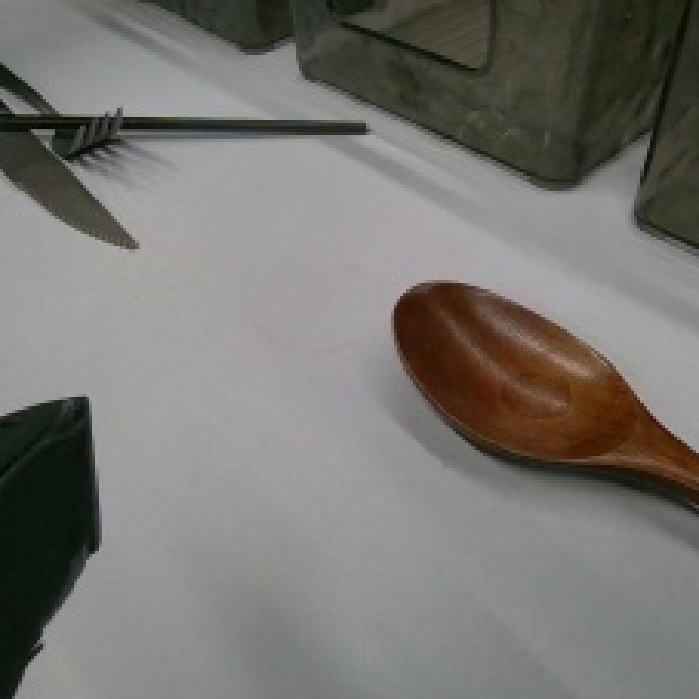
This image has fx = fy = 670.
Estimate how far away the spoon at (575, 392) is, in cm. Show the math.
Actual size ~ 2.9 cm
Edges: (542, 459), (596, 352)
Size in the image = sqrt((596 - 542)**2 + (459 - 352)**2) = 120 px
Distance from the camera = focal length * actual size / size in the image = 670 * 2.9 / 120 = 16.2 cm
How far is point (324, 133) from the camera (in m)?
0.268
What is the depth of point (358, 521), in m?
0.152
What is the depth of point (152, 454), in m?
0.171
